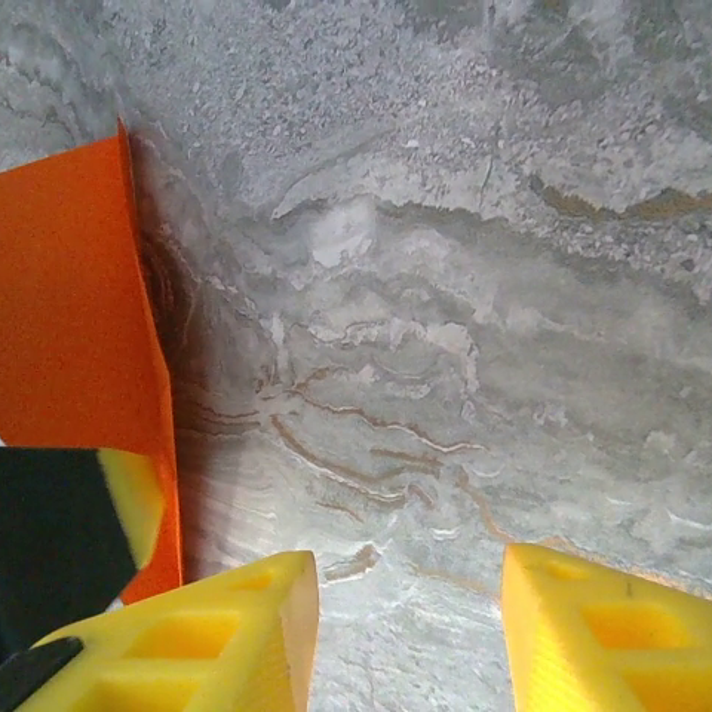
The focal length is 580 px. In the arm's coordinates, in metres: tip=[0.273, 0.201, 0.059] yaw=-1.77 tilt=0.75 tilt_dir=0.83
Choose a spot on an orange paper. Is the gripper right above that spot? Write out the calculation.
Orange paper: pixel (48, 312)
Where the gripper would land: (536, 501)
Offset right in the image ≈ -0.170 m
Offset up in the image ≈ 0.045 m
Image right, in the arm's axes = (cos(yaw), sin(yaw)) = (cos(-1.77), sin(-1.77)) = (-0.198, -0.980)
Image up, in the arm's axes = (-sin(yaw), cos(yaw)) = (0.980, -0.198)
Move = offset right × image right + offset up × image up = -0.170 × (-0.198, -0.980) + 0.045 × (0.980, -0.198) = (0.078, 0.158) m
Goal = tip + move = (0.273, 0.201) + (0.078, 0.158) = (0.351, 0.359) m
Distance to move = √(0.078² + 0.158²) = 0.176 m
Lined up (within 0.02 m)? 0.176 ≥ 0.02, so no
